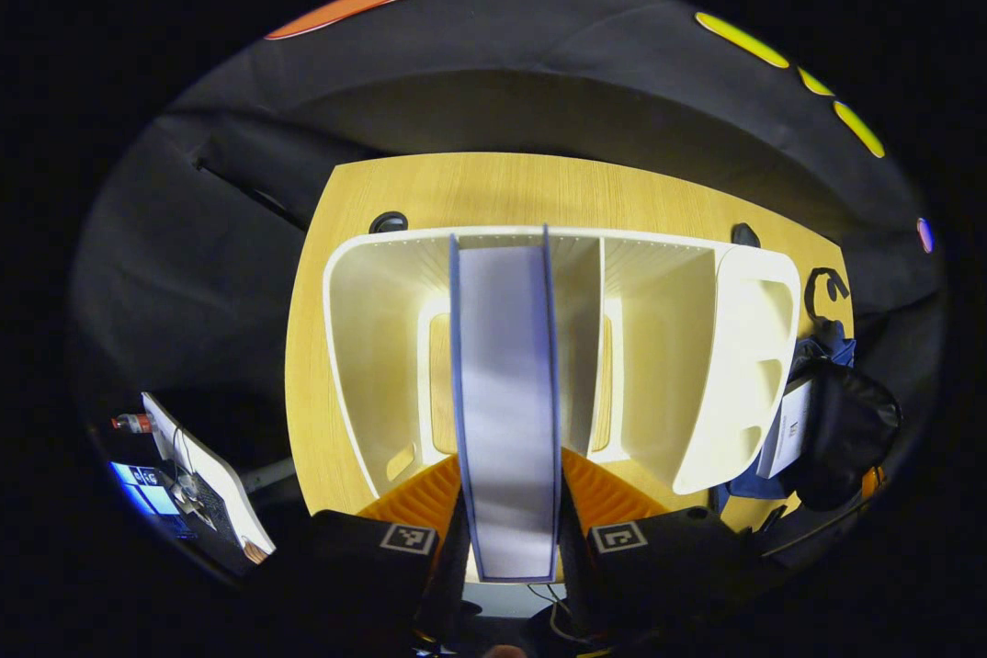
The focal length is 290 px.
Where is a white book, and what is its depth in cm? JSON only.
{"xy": [501, 275], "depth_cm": 11.6}
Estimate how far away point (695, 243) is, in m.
0.15
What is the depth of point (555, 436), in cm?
10.7
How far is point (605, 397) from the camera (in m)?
0.32
